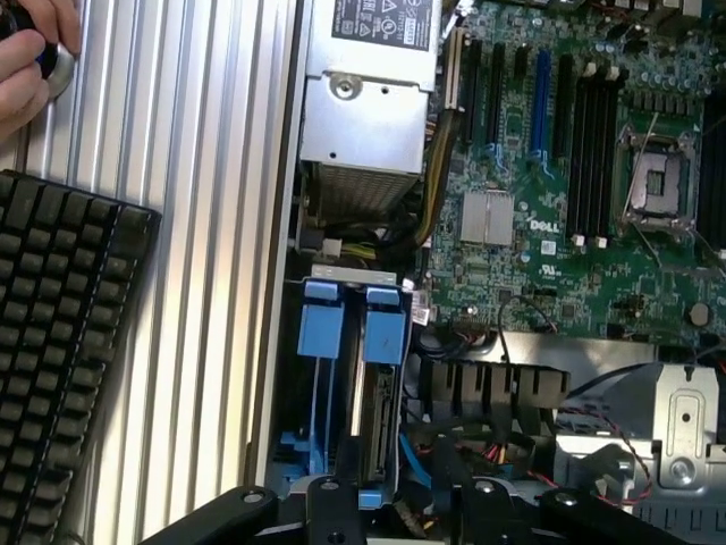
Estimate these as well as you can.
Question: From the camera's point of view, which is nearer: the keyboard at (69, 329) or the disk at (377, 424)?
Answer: disk

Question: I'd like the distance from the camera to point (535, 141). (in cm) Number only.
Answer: 37.2

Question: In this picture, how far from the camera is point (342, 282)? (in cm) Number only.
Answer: 23.1

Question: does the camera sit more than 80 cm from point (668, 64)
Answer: no

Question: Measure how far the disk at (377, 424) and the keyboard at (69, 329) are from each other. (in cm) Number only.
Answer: 24.8

